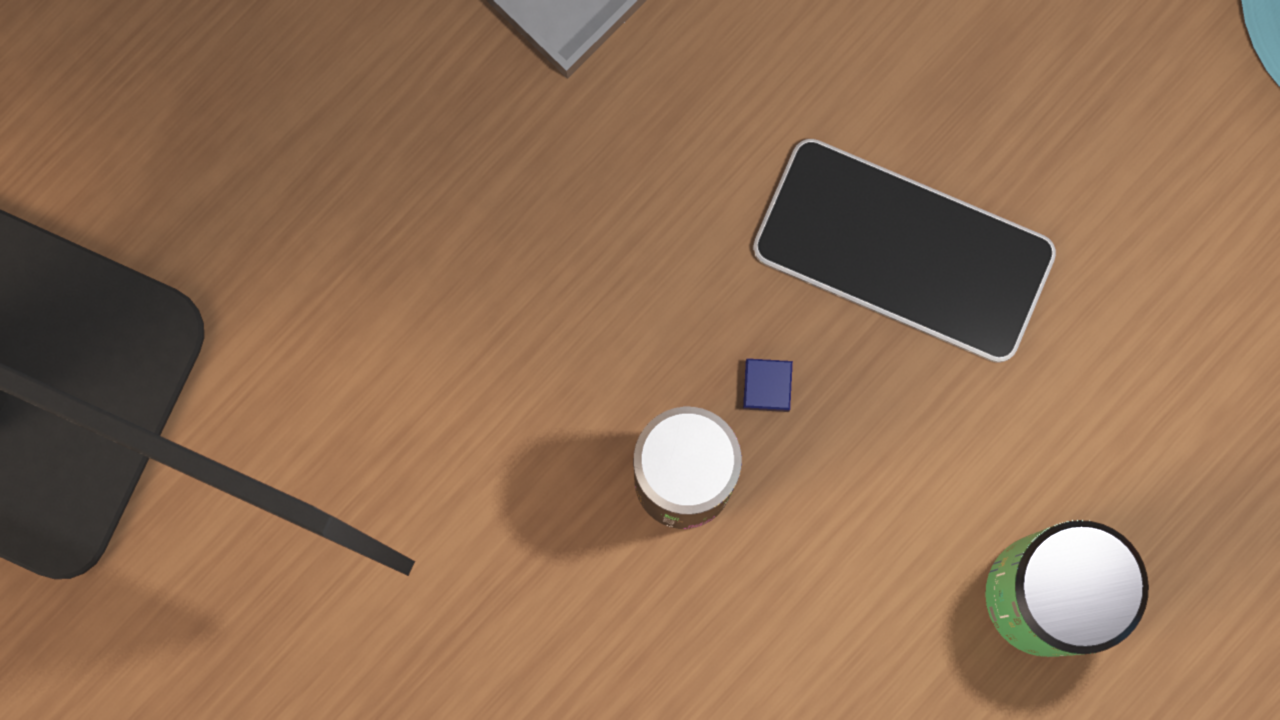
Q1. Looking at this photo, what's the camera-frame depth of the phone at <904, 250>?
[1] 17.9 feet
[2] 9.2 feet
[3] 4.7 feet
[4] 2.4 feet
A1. [3] 4.7 feet

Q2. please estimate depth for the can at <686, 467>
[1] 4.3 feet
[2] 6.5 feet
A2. [1] 4.3 feet

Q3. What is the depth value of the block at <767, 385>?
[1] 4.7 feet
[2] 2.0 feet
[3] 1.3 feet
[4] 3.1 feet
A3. [1] 4.7 feet

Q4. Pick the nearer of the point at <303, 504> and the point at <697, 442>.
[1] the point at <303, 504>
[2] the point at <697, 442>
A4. [1] the point at <303, 504>

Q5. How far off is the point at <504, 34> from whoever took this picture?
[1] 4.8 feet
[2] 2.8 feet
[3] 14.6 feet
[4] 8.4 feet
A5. [1] 4.8 feet

